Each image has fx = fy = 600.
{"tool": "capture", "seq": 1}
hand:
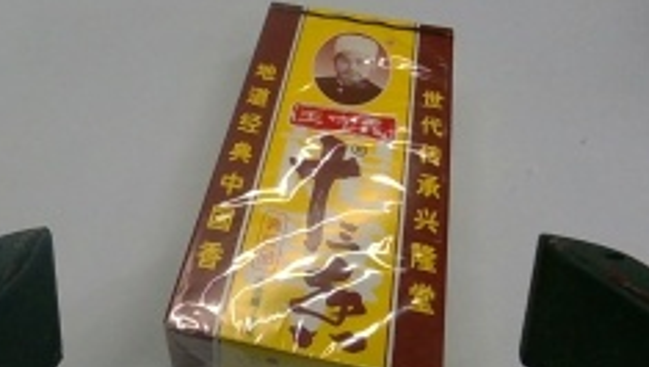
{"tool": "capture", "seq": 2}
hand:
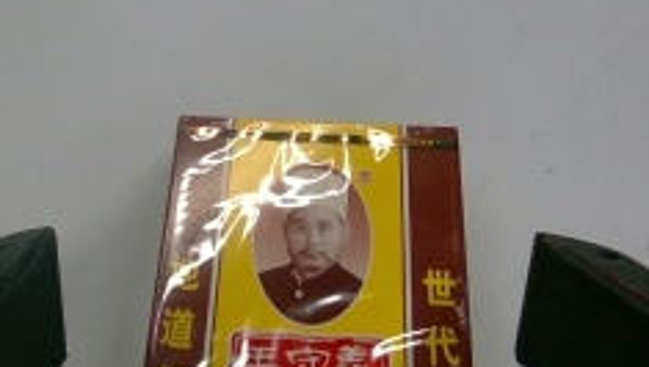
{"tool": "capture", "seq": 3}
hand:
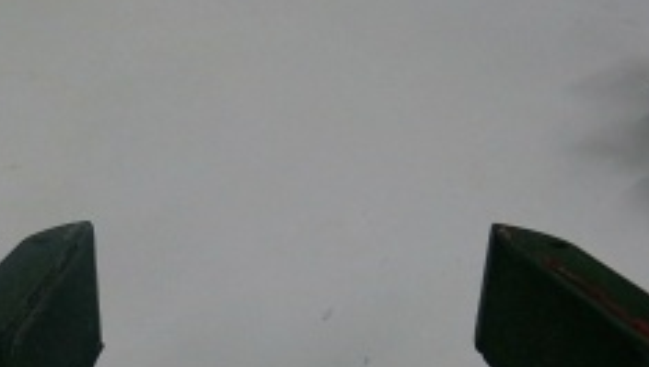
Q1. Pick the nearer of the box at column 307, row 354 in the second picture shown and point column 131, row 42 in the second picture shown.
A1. The box at column 307, row 354 in the second picture shown

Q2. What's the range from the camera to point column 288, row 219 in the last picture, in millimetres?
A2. Roughly 252 mm

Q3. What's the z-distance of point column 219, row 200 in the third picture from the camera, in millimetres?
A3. Roughly 255 mm

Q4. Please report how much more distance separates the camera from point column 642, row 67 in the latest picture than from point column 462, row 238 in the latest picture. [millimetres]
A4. Roughly 109 mm

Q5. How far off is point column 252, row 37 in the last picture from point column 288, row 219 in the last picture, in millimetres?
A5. Roughly 139 mm

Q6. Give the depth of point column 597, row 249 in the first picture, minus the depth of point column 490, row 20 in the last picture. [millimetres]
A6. -294 mm

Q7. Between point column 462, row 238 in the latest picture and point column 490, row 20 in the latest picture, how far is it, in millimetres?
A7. Roughly 182 mm

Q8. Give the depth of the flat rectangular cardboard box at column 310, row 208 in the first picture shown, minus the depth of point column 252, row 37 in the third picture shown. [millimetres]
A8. -200 mm

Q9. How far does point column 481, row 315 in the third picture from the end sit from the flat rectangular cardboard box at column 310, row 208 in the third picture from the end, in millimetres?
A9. Roughly 54 mm

